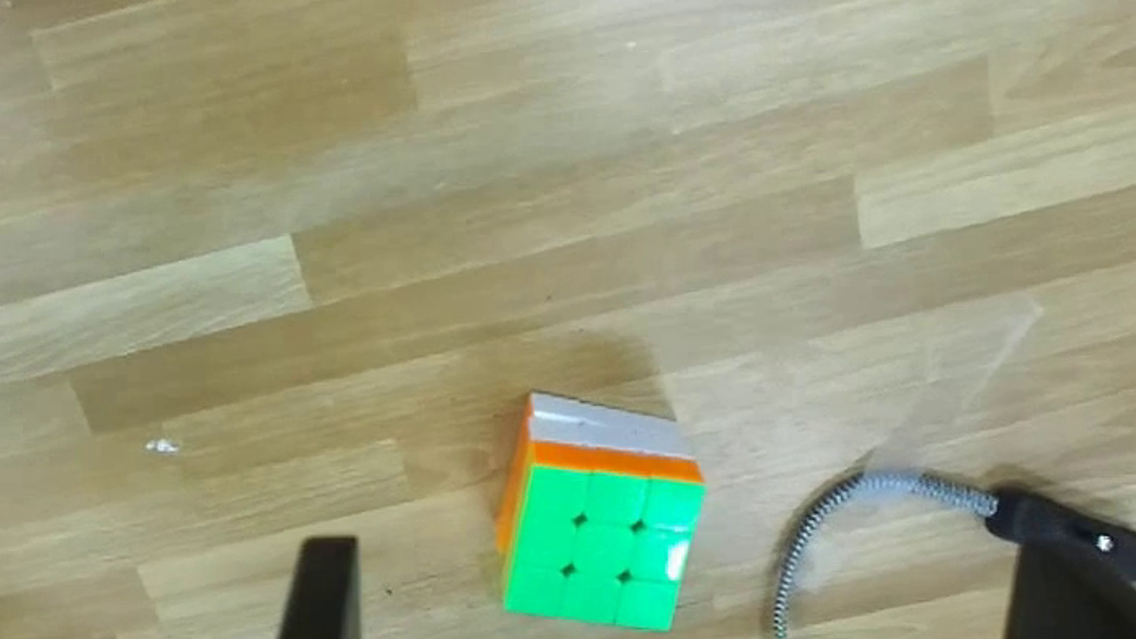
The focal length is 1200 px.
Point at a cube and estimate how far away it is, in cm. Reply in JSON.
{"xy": [607, 481], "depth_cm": 36.7}
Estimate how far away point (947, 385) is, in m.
0.414
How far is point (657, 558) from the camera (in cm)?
37.7
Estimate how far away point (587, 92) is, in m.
0.371
